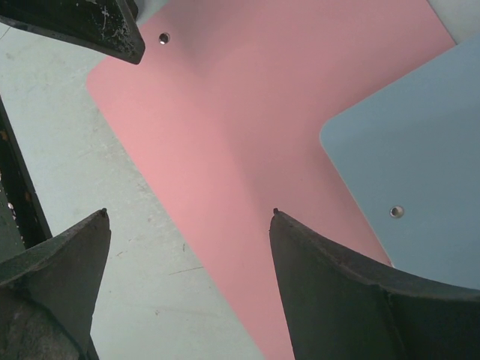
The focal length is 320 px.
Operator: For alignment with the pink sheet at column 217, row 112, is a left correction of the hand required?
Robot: No
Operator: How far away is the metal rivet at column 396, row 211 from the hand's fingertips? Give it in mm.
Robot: 145 mm
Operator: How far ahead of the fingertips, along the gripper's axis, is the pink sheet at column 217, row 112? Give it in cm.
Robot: 10.8 cm
